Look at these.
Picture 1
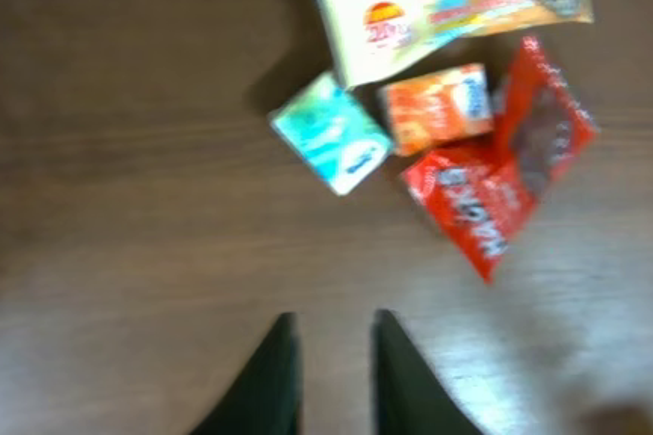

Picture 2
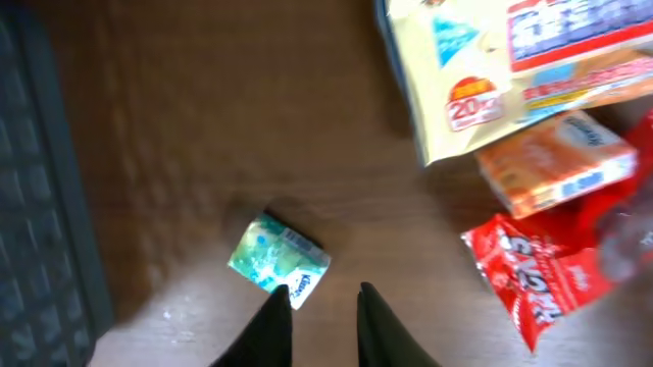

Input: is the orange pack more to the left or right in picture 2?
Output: right
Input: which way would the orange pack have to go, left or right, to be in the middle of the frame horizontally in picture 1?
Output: left
